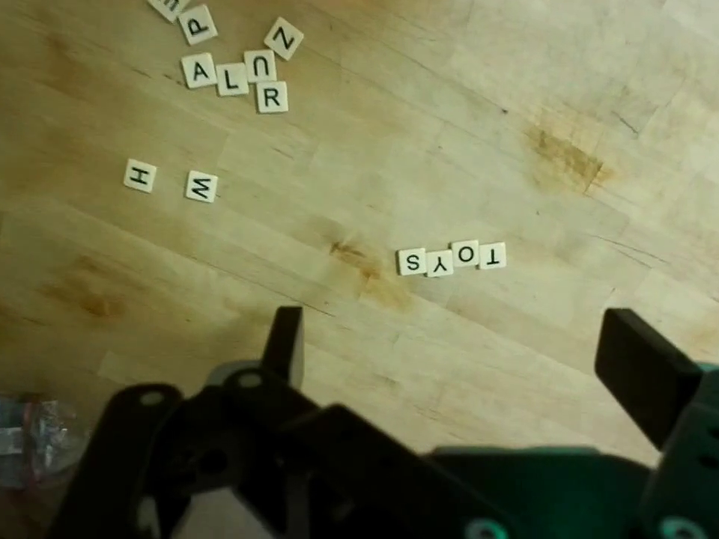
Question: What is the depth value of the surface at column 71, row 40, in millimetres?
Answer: 337 millimetres.

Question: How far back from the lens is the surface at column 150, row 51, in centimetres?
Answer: 34.1 centimetres.

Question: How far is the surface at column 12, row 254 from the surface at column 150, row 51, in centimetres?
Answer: 17.4 centimetres.

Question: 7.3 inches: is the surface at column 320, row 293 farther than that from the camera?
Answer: Yes.

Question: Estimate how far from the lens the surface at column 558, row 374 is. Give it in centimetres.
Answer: 42.8 centimetres.

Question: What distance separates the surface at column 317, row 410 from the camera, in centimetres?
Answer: 9.7 centimetres.

